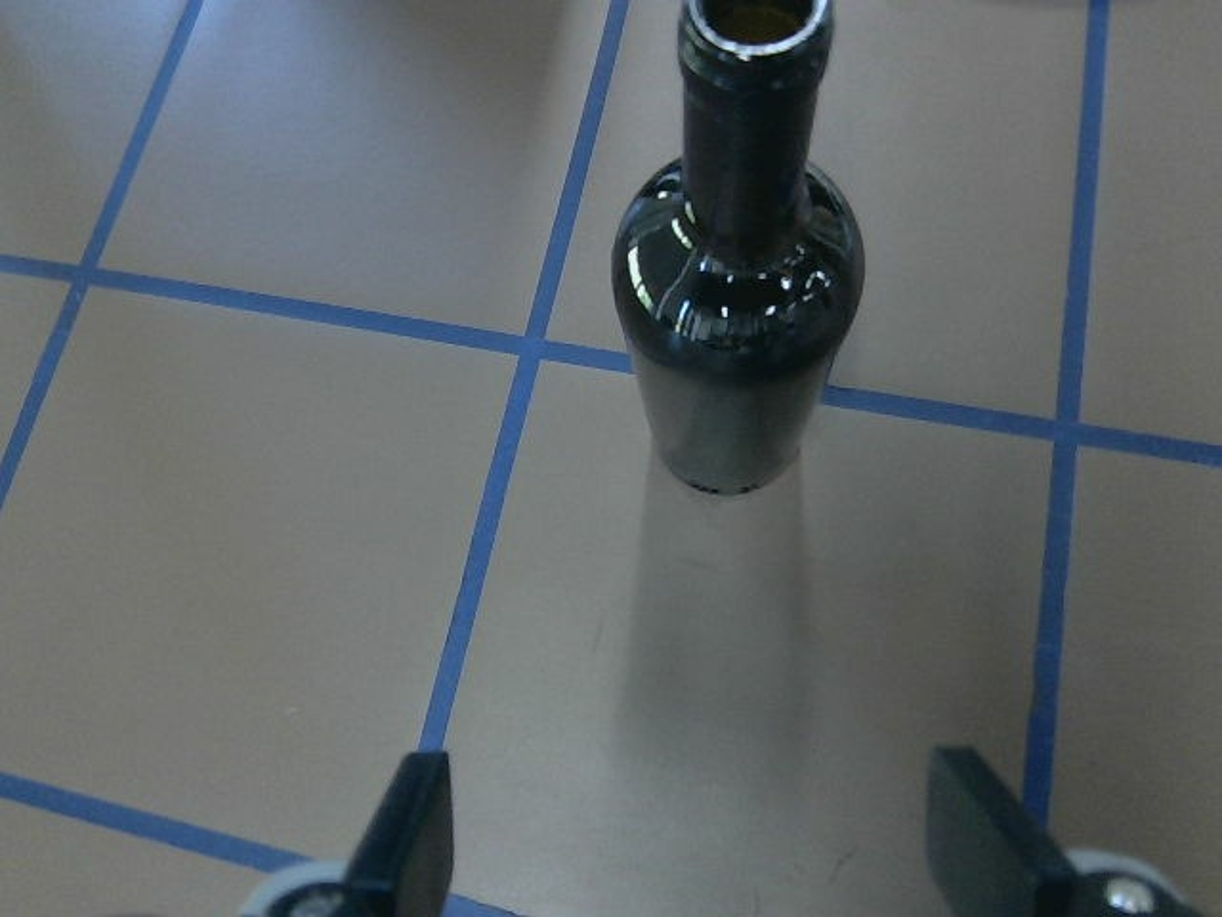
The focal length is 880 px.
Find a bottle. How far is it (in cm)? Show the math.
Pixel: (736, 258)
Opposite edges: (615, 247), (862, 247)
Size in pixels = 862 - 615 = 247 px
True size: about 6.9 cm
Distance = focal length * true size / size in pixels = 880 * 6.9 / 247 = 24.6 cm
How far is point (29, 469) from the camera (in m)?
0.423
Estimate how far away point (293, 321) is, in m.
0.432
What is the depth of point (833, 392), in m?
0.397
